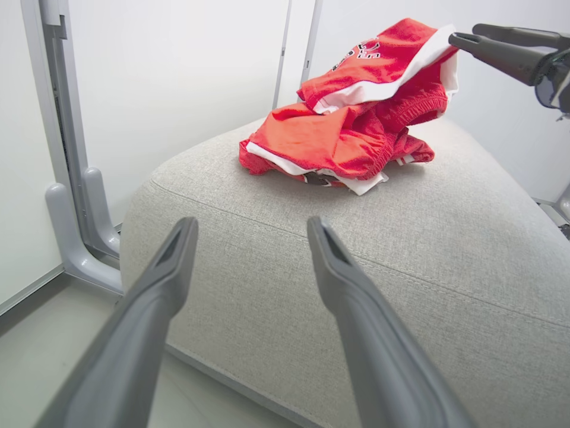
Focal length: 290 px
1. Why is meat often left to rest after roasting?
Resting helps the meat keep its juices when it is cut.
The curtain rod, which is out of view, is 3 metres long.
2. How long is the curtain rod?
3 metres
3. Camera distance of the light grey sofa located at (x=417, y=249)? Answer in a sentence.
Looking through the camera, the light grey sofa located at (x=417, y=249) is about 27.2 cm away.
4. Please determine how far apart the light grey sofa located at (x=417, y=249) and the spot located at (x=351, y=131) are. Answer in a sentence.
The real-world distance between the light grey sofa located at (x=417, y=249) and the spot located at (x=351, y=131) is approximately 13.7 cm.
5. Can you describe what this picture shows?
A crumpled red and white garment lies on a light grey padded seat, with one gripper's fingers in the foreground and another gripper at the upper right holding the fabric.
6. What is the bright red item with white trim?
A piece of clothing
